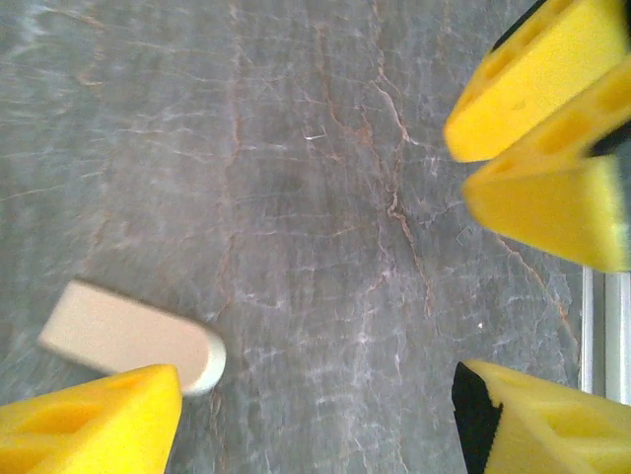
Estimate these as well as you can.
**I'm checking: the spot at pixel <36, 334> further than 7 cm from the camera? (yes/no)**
yes

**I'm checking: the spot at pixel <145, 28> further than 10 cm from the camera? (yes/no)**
yes

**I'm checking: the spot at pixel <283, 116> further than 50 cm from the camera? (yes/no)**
no

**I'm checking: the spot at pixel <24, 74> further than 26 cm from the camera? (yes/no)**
no

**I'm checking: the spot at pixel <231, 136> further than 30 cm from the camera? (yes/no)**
no

